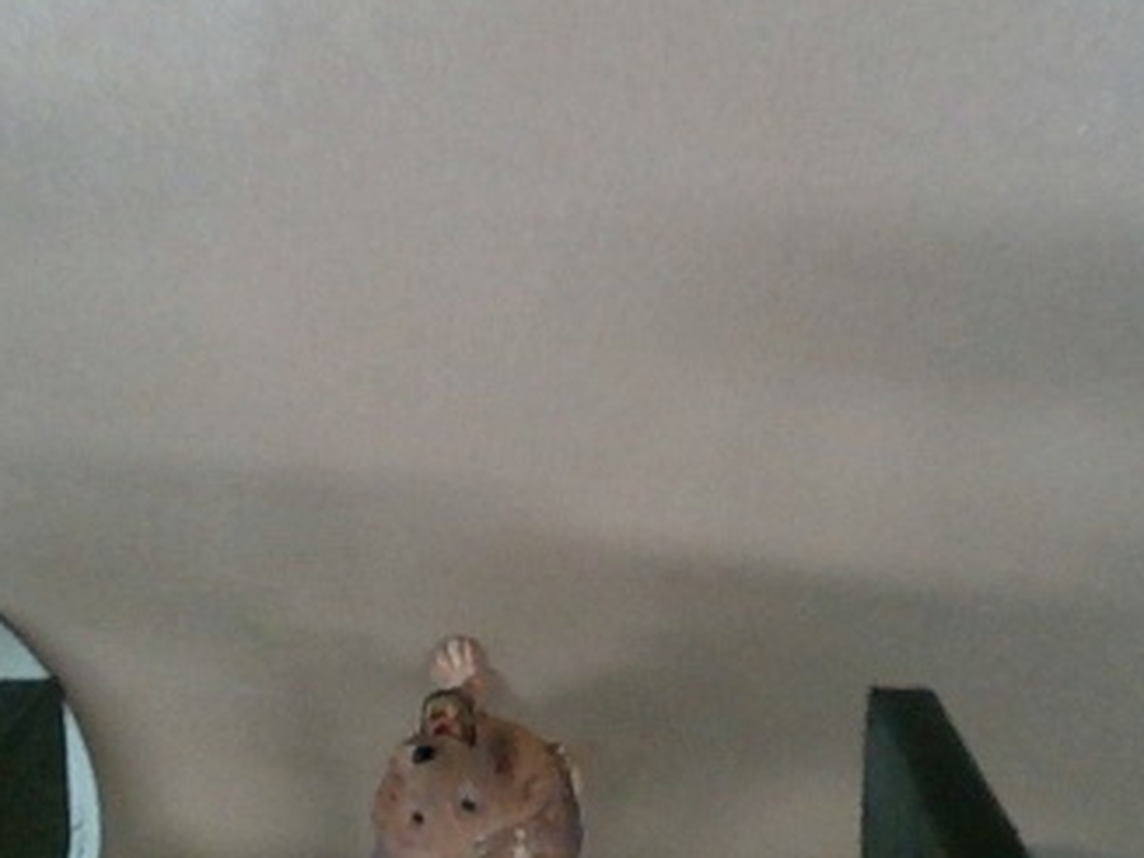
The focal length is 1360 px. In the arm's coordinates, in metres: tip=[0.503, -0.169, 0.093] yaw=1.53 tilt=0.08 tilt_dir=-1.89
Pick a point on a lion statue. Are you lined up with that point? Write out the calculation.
Lion statue: pixel (467, 845)
Where the gripper would land: (539, 542)
Error right in the picture ≈ -0.005 m
Error up in the picture ≈ -0.026 m
Picture right, in the arm's axes = (cos(yaw), sin(yaw)) = (cos(1.53), sin(1.53)) = (0.041, 0.999)
Picture up, in the arm's axes = (-sin(yaw), cos(yaw)) = (-0.999, 0.041)
Move = error right · picture right + error up · picture up = -0.005 · (0.041, 0.999) + (-0.026) · (-0.999, 0.041) = (0.026, -0.006) m
Target = tip + move = (0.503, -0.169) + (0.026, -0.006) = (0.529, -0.175) m
Length of the move = √(0.026² + (-0.006)²) = 0.027 m
Lined up (within 0.02 m)? 0.027 ≥ 0.02, so no
